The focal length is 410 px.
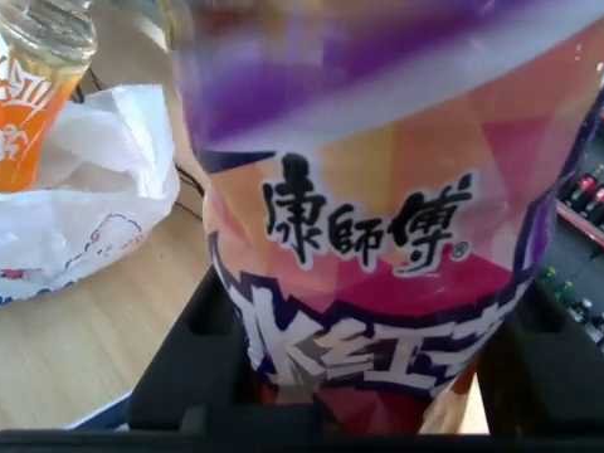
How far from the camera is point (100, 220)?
1.094 ft

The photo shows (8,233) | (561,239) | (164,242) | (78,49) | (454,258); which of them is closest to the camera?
(454,258)

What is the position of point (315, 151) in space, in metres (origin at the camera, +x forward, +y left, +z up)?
(0.052, -0.002, 0.009)

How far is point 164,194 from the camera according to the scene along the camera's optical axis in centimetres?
40.6

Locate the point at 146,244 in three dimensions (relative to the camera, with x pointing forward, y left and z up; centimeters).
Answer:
(46.8, 16.9, -2.0)

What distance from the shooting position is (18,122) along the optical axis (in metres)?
0.36

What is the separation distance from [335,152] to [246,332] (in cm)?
4.1

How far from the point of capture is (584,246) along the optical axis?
5.467ft

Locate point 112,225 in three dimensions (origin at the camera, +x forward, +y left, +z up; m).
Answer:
(0.351, 0.153, 0.001)

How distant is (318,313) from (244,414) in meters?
0.02

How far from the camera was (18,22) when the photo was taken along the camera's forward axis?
0.32 metres

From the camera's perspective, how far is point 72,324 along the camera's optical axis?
0.33 m

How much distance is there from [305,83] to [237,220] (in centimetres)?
2.3

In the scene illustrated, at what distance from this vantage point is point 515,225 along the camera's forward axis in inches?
2.32

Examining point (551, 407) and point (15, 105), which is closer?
point (551, 407)

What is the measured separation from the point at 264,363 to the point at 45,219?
0.27 meters

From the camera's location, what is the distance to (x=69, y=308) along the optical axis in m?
0.34

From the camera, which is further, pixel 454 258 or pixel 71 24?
pixel 71 24

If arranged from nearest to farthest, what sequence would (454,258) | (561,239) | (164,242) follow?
(454,258), (164,242), (561,239)

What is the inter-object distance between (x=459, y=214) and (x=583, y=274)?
2.00 m

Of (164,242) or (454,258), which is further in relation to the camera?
(164,242)

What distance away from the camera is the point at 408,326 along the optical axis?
65 mm
